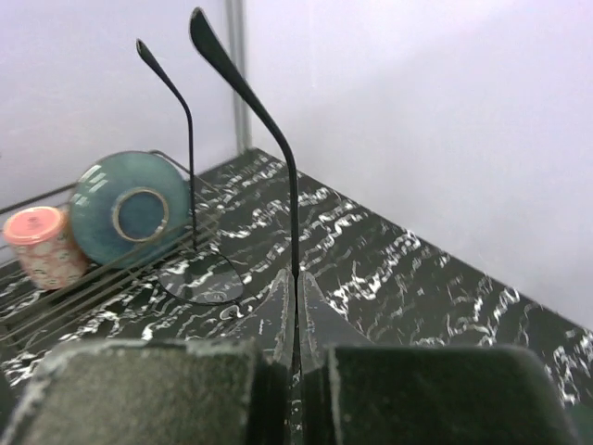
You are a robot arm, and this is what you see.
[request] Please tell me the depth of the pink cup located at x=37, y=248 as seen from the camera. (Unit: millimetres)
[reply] 556 millimeters.
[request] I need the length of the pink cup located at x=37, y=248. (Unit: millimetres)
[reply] 142 millimeters.
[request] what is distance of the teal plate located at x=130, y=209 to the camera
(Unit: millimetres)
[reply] 616 millimeters.
